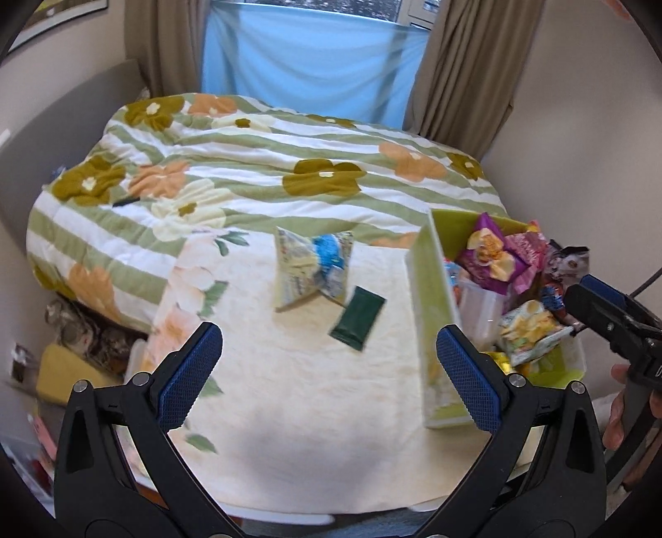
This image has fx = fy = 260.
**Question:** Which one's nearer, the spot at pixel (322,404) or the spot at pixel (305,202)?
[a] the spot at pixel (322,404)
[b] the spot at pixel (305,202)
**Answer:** a

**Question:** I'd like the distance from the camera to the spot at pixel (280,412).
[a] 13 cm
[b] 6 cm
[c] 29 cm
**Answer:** c

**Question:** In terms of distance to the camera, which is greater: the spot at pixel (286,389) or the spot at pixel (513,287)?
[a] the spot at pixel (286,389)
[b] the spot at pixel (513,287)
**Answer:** b

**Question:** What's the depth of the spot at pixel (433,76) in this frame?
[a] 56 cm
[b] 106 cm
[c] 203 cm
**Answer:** b

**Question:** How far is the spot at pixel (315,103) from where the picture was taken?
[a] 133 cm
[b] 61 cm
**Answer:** a

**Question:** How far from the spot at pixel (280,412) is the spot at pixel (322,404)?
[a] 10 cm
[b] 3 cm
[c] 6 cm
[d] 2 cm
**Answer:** c

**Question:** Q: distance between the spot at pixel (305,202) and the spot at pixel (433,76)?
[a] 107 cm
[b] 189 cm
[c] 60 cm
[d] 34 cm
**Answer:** a

